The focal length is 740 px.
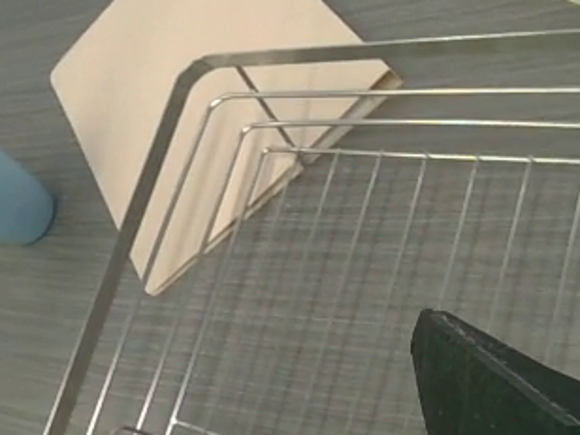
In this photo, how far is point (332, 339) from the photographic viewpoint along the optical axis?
453 mm

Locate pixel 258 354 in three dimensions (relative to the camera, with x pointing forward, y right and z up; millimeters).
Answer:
(473, -21, -89)

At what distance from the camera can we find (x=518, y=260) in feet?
1.381

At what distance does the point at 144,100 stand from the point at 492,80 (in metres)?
0.291

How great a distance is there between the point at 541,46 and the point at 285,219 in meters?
0.213

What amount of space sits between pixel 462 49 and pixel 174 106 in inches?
6.81

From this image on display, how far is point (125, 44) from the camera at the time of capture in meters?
0.669

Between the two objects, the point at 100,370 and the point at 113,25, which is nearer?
the point at 100,370

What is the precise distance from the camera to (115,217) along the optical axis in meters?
0.589

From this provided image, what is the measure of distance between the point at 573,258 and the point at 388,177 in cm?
12.5

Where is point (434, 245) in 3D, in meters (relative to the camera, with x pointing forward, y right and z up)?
(0.448, 0.084, -0.017)

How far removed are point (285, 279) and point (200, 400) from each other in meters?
0.097

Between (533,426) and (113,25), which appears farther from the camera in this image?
(113,25)

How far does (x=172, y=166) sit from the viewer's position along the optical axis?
0.577 meters

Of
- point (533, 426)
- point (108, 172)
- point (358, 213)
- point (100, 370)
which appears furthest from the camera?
point (108, 172)

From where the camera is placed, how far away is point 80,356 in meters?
0.400

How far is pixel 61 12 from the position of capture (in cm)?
76.2

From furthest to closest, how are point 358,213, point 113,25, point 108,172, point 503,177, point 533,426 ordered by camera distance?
1. point 113,25
2. point 108,172
3. point 358,213
4. point 503,177
5. point 533,426

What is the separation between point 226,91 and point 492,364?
0.487 metres

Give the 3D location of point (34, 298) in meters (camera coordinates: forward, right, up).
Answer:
(0.600, -0.215, -0.068)

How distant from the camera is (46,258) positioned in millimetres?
612

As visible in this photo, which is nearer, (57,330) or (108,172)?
(57,330)

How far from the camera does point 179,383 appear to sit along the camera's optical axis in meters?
0.493
